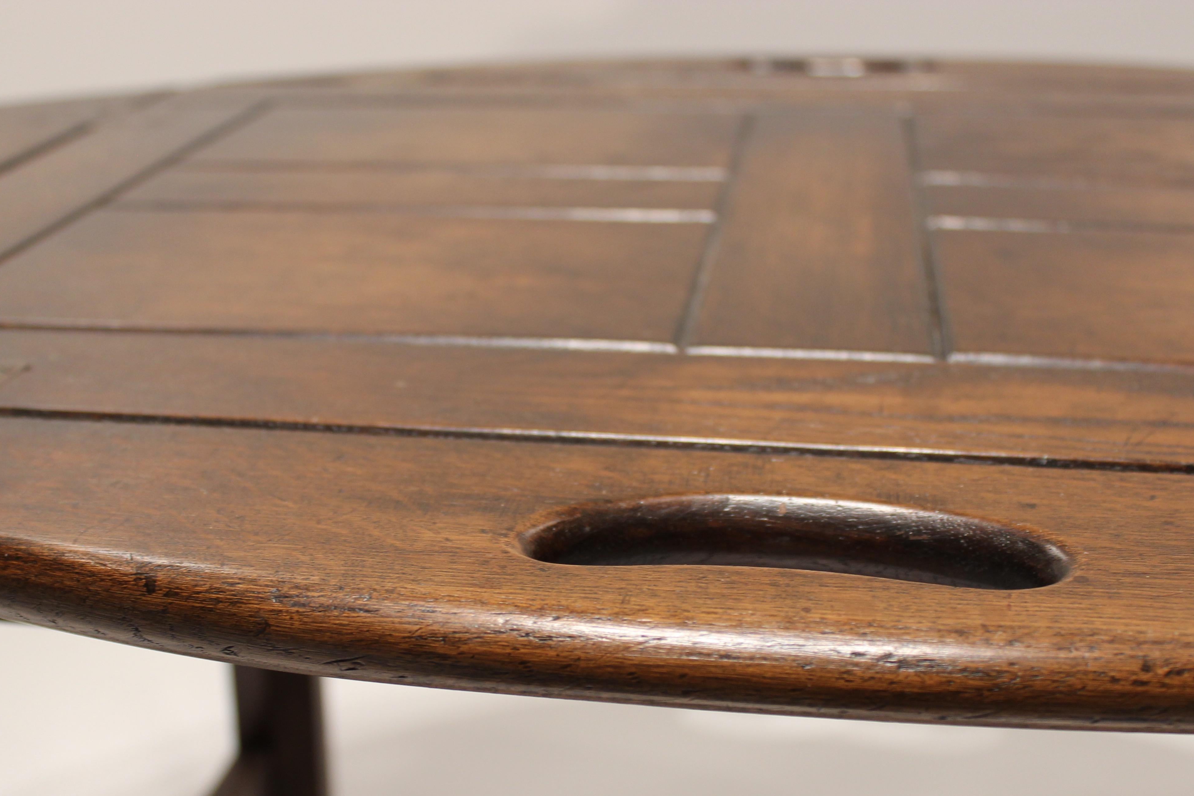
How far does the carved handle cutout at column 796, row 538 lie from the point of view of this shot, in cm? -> Somewhere near 52.0 cm.
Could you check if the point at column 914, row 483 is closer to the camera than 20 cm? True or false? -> false
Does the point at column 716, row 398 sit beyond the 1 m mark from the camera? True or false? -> false
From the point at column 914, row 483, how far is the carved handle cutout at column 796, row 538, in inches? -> About 1.2 in, straight-line.
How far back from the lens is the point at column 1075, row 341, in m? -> Approximately 0.597 m.
